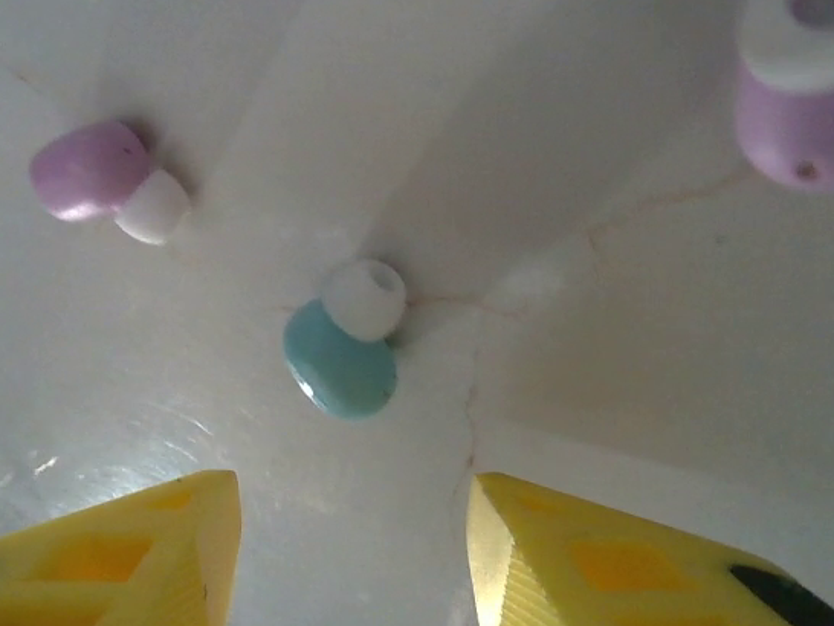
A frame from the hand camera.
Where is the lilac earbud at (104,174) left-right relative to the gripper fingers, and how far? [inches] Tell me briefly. 1.6 inches left.
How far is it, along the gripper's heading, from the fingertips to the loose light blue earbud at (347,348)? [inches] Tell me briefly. The loose light blue earbud at (347,348): 0.4 inches.
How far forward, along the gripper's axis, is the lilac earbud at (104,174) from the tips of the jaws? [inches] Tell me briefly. 0.9 inches or so.
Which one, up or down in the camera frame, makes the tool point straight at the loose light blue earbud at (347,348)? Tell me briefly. Go up to aim at the loose light blue earbud at (347,348).
